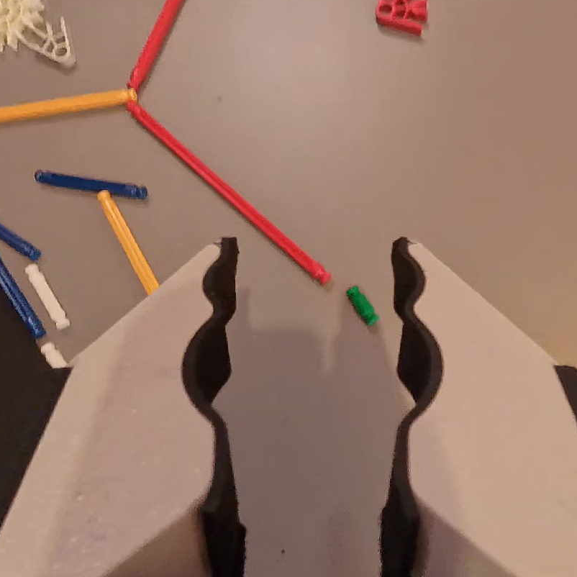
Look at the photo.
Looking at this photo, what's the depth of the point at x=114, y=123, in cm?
~28.7 cm
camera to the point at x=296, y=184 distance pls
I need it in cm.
~26.4 cm
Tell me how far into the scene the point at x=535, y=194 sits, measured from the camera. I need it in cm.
~24.4 cm
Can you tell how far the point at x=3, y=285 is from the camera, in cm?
~27.2 cm
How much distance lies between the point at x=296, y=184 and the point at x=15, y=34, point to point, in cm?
~16.7 cm
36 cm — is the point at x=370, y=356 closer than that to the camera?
Yes
